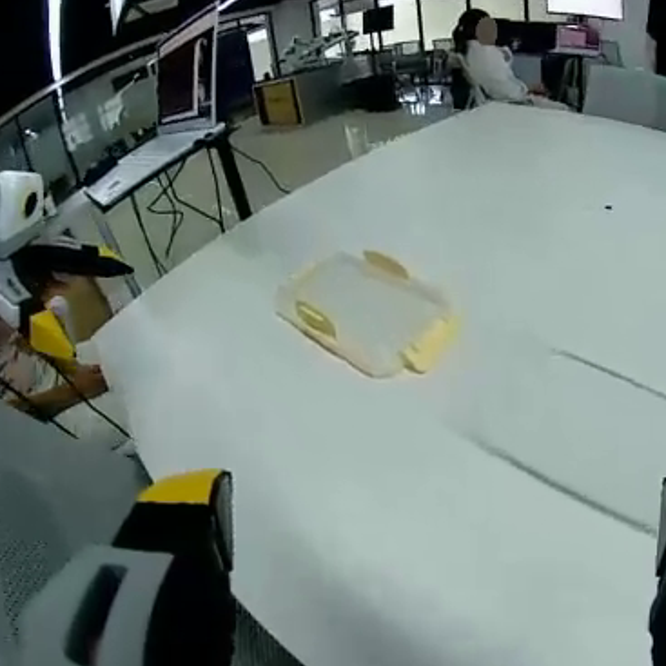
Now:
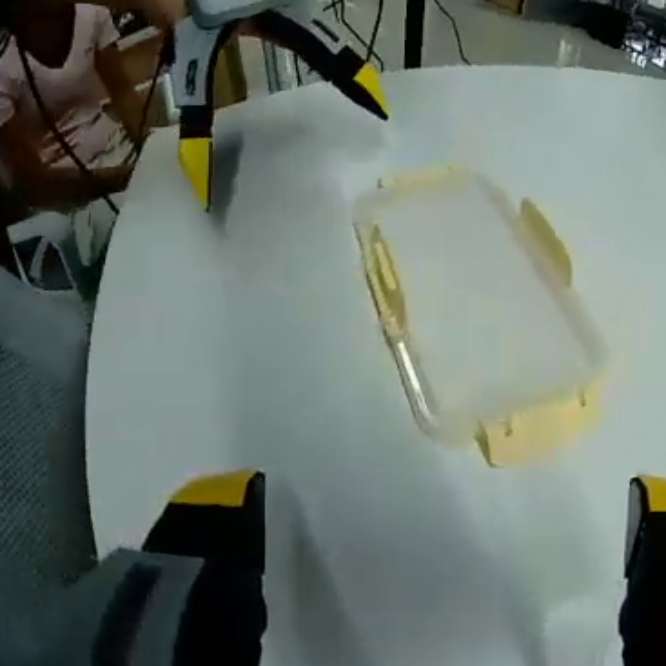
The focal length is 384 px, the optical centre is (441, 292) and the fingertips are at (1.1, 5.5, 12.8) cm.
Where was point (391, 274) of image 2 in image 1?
[318, 315]
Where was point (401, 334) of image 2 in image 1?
[338, 344]
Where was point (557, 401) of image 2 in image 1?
[434, 327]
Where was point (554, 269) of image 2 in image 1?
[395, 276]
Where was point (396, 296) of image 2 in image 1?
[327, 324]
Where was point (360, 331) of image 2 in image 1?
[312, 355]
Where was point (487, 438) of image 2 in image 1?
[410, 361]
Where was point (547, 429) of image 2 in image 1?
[437, 342]
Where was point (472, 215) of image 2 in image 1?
[342, 274]
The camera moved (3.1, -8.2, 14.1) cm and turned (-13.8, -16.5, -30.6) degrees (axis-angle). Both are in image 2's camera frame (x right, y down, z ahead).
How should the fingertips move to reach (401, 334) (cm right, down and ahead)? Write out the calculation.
Same point in image 1: (338, 344)
Lens distortion: small
Without the rotation = (338, 344) rotated by (13.8, 16.5, 30.6) degrees = (458, 225)
Shift in y = 225 − 334 = -109 px
Pixels from centre = 225 − 292 = -67 px
Depth = (focal length × move down − pixels from centre × move ahead) / shift = (384 × (-8.2) − (-67) × 14.1) / (-109) = (-3148.8 − (-944.7)) / (-109) = -2204.1 / (-109) = 20.2 cm
Right of the camera = (x − centre x) × depth / focal length = (401 − 441) × 20.2 / 384 = -2.1 cm
Down from the camera = (y − centre y) × depth / focal length = (334 − 292) × 20.2 / 384 = 2.2 cm
From the fingertips = (right, down, depth) − fingertips = (-2.1, 2.2, 20.2) − (1.1, 5.5, 12.8) = (-3.2, -3.3, 7.4) cm
Is that point where the fingertips would close? no
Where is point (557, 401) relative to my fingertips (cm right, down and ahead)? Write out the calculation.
Same point in image 1: (434, 327)
Lens distortion: small
Without the rotation = (434, 327) rotated by (13.8, 16.5, 30.6) degrees = (550, 259)
Shift in y = 259 − 401 = -142 px
Pixels from centre = 259 − 292 = -33 px
Depth = (focal length × move down − pixels from centre × move ahead) / shift = (384 × (-8.2) − (-33) × 14.1) / (-142) = (-3148.8 − (-465.3)) / (-142) = -2683.5 / (-142) = 18.9 cm
Right of the camera ≈ 6.1 cm
Down from the camera ≈ 5.8 cm
From the fingertips = (right, down, depth) − fingertips = (6.1, 5.8, 18.9) − (1.1, 5.5, 12.8) = (5.0, 0.3, 6.1) cm
Is that point where the fingertips would close? no
